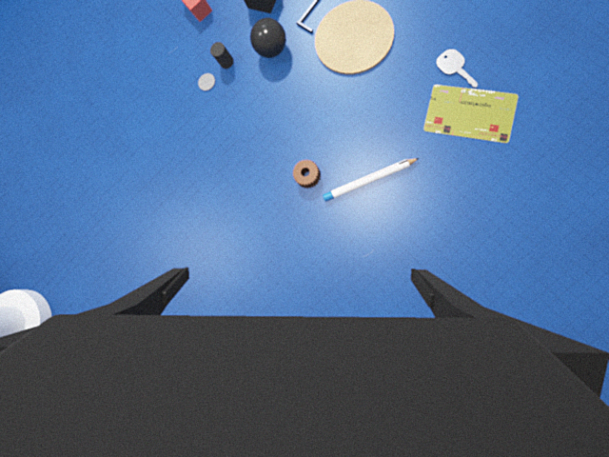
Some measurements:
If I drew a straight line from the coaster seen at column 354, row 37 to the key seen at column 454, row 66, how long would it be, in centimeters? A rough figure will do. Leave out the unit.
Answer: 12
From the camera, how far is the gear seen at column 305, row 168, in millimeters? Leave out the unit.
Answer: 425
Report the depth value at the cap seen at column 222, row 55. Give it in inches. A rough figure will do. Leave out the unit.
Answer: 18
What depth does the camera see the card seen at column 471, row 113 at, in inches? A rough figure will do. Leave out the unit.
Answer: 16
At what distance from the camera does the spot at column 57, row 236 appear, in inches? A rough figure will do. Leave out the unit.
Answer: 20
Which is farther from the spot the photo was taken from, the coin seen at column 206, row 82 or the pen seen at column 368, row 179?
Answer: coin
